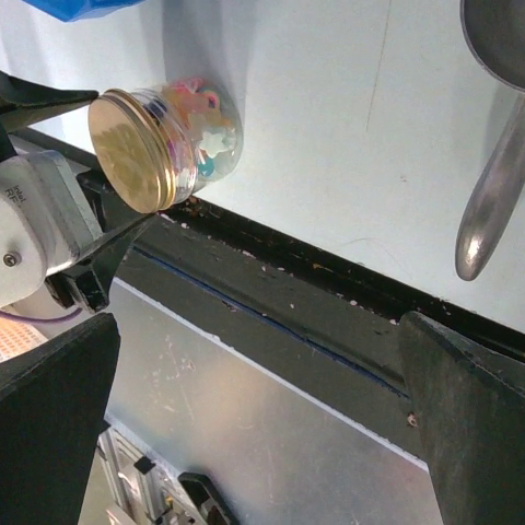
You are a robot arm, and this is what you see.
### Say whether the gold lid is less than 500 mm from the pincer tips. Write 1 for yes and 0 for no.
1

